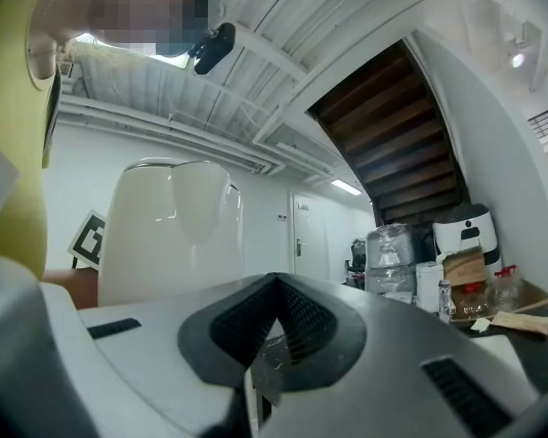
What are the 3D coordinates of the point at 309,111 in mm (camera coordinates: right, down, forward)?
(427, -1269, 1550)

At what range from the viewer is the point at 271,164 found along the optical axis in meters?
2.46

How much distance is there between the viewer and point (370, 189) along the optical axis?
6.870ft

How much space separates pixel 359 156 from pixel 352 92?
841 millimetres

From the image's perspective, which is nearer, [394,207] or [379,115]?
[379,115]

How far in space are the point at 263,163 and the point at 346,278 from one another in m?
2.52

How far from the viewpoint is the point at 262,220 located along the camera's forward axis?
2.59 m

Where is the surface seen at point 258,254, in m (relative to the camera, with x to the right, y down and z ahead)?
(-0.243, 0.562, 2.447)

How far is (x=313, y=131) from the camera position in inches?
71.05

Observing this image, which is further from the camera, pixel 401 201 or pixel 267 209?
pixel 267 209

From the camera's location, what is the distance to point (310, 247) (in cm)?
313.7

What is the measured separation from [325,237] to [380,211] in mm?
1443

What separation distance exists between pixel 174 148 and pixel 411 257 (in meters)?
3.24

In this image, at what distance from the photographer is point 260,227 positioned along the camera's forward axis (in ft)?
8.35

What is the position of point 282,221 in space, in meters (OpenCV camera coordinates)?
(0.149, 0.048, 2.816)

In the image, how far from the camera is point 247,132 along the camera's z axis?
208.7 centimetres

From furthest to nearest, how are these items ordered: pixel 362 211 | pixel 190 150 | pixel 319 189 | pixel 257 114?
1. pixel 362 211
2. pixel 319 189
3. pixel 190 150
4. pixel 257 114

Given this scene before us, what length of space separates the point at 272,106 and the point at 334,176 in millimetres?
1855

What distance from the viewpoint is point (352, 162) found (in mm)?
1875

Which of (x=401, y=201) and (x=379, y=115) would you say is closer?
(x=379, y=115)

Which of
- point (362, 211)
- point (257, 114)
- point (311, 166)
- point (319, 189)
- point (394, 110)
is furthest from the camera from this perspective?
point (362, 211)

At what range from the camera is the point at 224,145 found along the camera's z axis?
6.552ft

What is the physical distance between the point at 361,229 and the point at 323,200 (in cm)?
203.1
